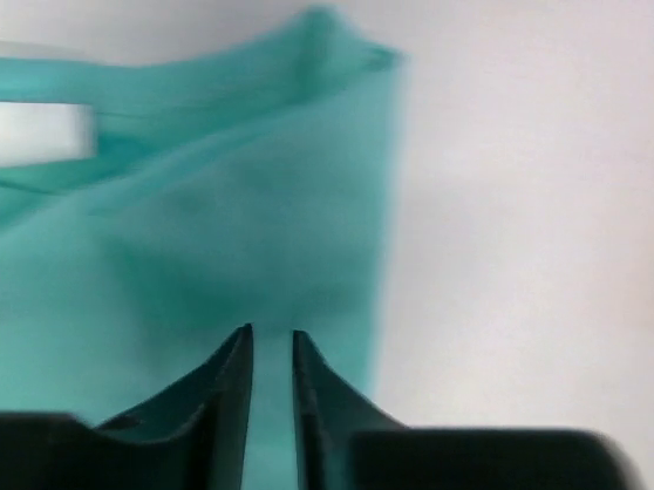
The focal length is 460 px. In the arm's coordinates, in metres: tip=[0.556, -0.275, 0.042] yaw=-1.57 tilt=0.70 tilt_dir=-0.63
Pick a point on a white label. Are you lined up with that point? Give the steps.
White label: at (25, 131)
Spot straight below the gripper: (238, 305)
Error right in the picture ≈ -0.062 m
Error up in the picture ≈ 0.063 m
Picture right, in the arm's axes = (cos(yaw), sin(yaw)) = (cos(-1.57), sin(-1.57)) = (0.001, -1.000)
Picture up, in the arm's axes = (-sin(yaw), cos(yaw)) = (1.000, 0.001)
Move = error right × picture right + error up × picture up = -0.062 × (0.001, -1.000) + 0.063 × (1.000, 0.001) = (0.063, 0.062) m
Target = tip + move = (0.556, -0.275) + (0.063, 0.062) = (0.619, -0.213) m
Distance to move = √(0.063² + 0.062²) = 0.088 m
Lined up (within 0.02 m)? 0.088 ≥ 0.02, so no
